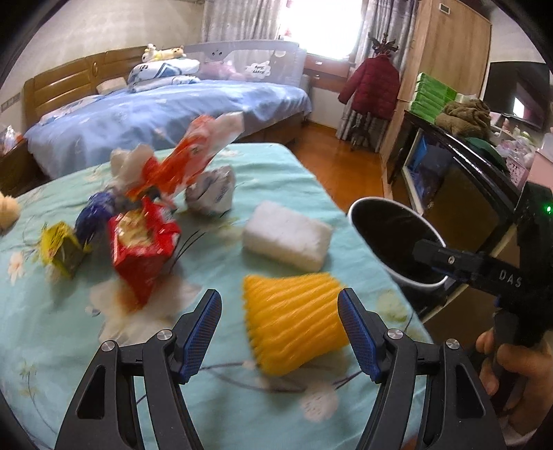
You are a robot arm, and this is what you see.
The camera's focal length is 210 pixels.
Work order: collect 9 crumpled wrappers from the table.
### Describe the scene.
A table with a patterned light blue cover holds several crumpled pieces in yellow, red, white, blue and other colours, with a round black container at its right side. Black gripper fingers reach in from the bottom, and a hand is at the right edge. Behind the table are a bed with blue bedding, a wooden floor and a dark red jacket hanging by a window.

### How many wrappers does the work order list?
The work order lists 9 wrappers.

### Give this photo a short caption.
Crumpled scraps on a bedroom table

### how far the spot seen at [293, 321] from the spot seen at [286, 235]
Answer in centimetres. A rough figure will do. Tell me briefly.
Approximately 9 centimetres.

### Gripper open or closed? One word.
Open

